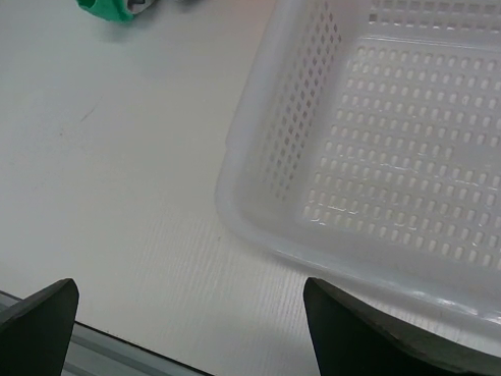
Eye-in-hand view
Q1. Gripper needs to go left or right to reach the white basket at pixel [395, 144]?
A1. Right

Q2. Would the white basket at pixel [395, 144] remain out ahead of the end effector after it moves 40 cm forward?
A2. No

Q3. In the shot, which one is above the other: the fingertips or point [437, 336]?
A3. The fingertips

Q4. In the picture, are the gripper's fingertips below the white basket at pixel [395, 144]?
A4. Yes

